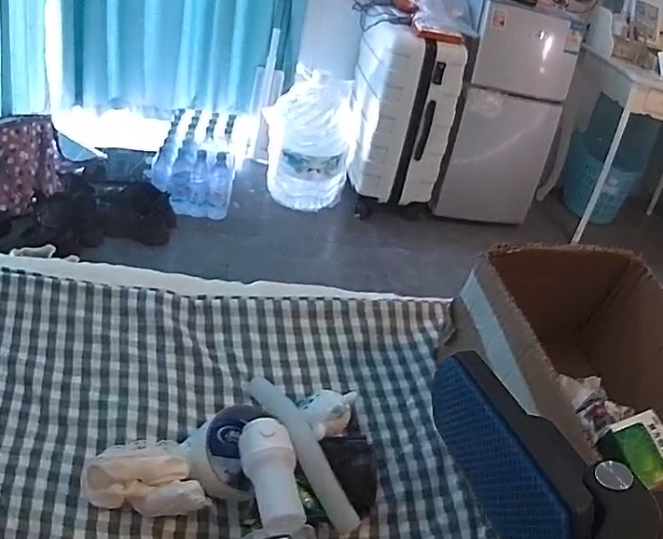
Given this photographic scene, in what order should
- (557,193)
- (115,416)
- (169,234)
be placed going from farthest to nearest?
(557,193), (169,234), (115,416)

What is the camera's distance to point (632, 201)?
256.9 centimetres

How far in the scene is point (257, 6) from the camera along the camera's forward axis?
6.420 ft

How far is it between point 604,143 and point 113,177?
1898 millimetres

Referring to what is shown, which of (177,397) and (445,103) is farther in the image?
(445,103)

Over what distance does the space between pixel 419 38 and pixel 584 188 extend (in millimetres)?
1025

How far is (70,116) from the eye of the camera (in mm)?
2024

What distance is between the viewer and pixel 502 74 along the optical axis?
1.761 metres

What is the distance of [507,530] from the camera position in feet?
0.292

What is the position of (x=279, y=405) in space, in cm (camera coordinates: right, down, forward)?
(-4.3, 12.1, 50.4)

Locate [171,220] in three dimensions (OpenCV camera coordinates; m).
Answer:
(-0.488, -0.147, 1.704)

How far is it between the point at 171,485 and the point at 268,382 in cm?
15.3

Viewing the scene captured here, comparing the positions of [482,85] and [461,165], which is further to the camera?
[461,165]

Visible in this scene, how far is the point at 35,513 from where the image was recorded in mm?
393

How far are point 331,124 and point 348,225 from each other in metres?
0.344

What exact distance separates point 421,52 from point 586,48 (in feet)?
2.770

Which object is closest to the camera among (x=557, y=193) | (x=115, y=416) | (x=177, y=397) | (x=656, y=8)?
(x=115, y=416)

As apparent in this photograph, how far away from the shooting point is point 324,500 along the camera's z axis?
44.5 cm

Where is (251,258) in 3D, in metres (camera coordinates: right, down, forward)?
(-0.238, -0.031, 1.699)

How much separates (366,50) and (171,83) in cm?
77.5

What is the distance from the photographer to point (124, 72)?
2.036 meters

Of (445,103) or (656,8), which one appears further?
(656,8)

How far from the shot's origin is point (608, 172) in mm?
2087
